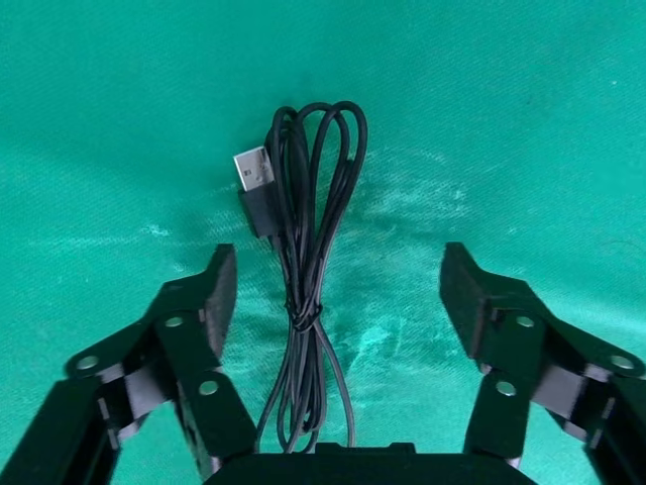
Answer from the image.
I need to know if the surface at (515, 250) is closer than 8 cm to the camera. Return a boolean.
False
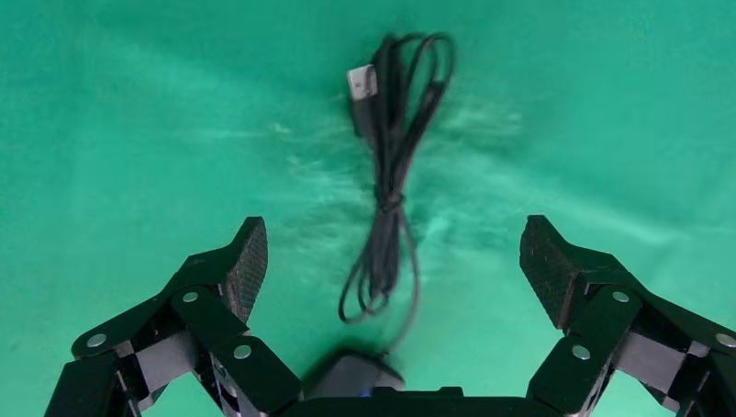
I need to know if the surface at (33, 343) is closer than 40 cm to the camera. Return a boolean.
True
